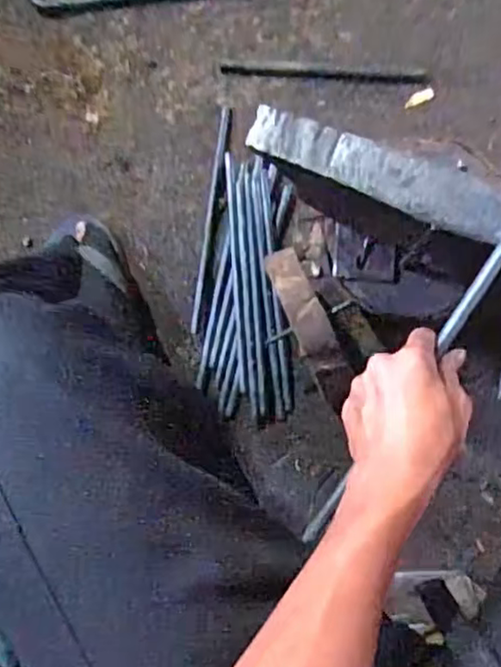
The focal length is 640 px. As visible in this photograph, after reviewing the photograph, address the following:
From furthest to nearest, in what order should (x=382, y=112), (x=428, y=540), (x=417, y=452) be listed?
(x=382, y=112) → (x=428, y=540) → (x=417, y=452)

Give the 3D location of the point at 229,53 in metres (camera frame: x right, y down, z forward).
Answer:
(-0.023, -0.372, 0.930)

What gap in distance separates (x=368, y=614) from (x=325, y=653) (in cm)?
3.7

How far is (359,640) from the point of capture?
0.334 meters

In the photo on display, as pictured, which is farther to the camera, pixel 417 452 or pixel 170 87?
pixel 170 87

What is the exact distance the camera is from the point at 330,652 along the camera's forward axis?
323mm

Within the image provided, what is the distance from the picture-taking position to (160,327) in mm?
863

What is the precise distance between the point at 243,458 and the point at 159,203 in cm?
35.4

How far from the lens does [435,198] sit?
19.98 inches

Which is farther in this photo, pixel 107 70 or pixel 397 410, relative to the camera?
pixel 107 70

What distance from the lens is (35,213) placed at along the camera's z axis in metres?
0.916

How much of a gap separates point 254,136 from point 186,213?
0.370 m

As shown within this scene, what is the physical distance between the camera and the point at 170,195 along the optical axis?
0.894 m

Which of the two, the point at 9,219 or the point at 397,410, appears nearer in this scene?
the point at 397,410

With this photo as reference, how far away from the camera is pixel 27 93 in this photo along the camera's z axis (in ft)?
3.119

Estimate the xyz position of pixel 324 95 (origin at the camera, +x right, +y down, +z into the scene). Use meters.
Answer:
(0.107, -0.320, 0.919)

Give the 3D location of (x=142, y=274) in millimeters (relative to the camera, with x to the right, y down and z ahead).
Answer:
(-136, -72, 866)

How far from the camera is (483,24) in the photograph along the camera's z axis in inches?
35.43

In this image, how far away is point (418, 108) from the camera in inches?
35.03

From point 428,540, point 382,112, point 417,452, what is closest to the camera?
point 417,452

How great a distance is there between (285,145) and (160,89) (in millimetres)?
456

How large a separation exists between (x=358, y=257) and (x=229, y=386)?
27.2cm

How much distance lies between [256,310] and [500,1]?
21.27 inches
